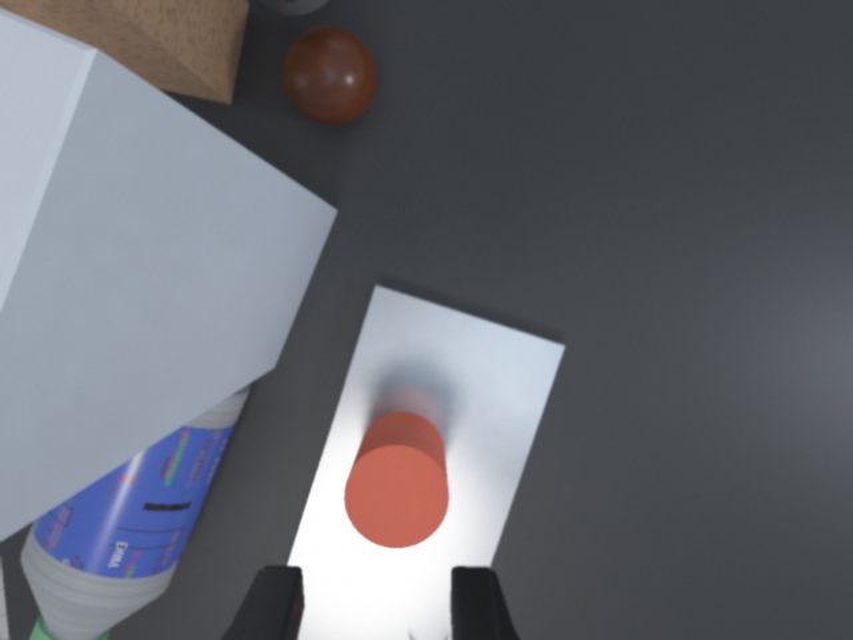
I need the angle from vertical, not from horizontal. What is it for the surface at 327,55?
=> 81°
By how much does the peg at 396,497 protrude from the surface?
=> 5.8 cm
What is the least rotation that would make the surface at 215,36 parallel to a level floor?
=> 90°
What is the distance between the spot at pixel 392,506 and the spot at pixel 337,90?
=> 16.6 cm
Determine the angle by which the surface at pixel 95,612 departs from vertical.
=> 49°
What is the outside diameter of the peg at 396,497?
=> 4.0 cm
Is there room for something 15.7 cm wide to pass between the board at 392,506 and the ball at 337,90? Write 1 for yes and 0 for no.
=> 0
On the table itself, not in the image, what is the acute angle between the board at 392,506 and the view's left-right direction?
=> 72°
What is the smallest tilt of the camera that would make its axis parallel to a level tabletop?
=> 86°
